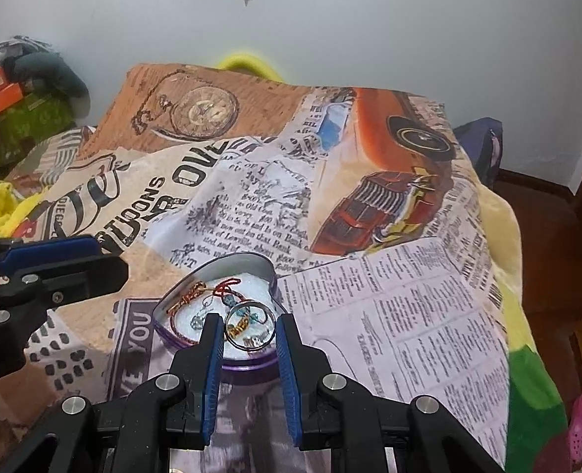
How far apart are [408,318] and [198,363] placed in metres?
0.191

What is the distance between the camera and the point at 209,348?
0.093 metres

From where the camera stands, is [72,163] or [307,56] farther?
[307,56]

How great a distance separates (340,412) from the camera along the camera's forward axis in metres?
0.070

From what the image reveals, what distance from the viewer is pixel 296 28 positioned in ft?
3.607

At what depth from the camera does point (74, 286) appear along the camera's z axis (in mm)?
98

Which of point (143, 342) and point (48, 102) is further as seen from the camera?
point (48, 102)

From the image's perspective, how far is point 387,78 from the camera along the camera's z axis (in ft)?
3.977

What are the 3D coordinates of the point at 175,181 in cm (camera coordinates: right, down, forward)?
(-13.5, -6.6, 34.0)

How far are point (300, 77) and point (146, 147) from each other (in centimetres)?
101.4

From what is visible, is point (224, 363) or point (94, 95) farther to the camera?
point (94, 95)

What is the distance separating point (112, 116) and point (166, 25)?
0.906m

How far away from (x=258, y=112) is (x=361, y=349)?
47.3 cm

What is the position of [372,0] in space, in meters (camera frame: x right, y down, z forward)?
(0.383, -0.981, 0.969)

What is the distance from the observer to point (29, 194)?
2.270 ft

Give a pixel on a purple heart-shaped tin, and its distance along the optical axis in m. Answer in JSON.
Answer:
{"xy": [176, 335], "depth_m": 0.188}

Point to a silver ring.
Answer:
[248,329]

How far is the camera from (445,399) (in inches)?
6.77

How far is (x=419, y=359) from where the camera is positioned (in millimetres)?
199
